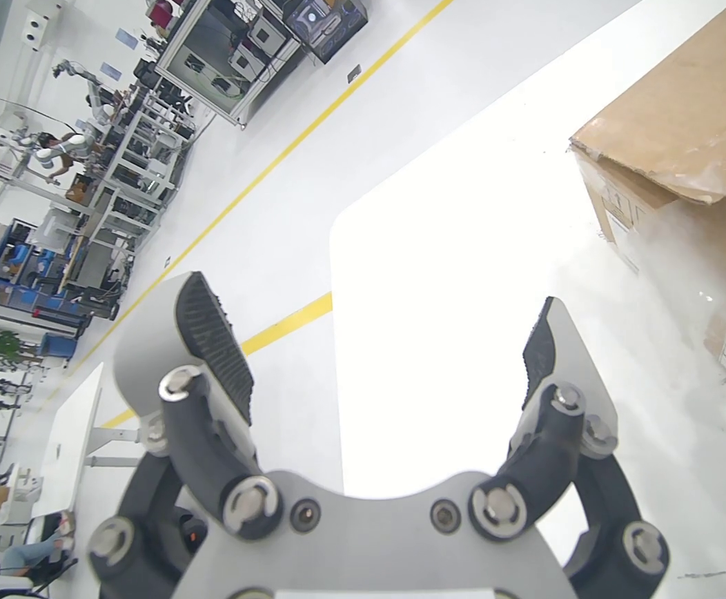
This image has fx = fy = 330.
Question: Verify: the surface at 473,94 has smaller depth from the camera than the surface at 328,163. Answer in JSON.
Answer: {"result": true}

Question: Of the two, the surface at 82,533 and the surface at 351,200, which one is farther back? Answer in JSON.
Answer: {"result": "surface at 82,533"}

Question: At what distance from the camera does the surface at 36,63 appear (centimeters)? Answer in JSON.
Answer: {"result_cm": 439}

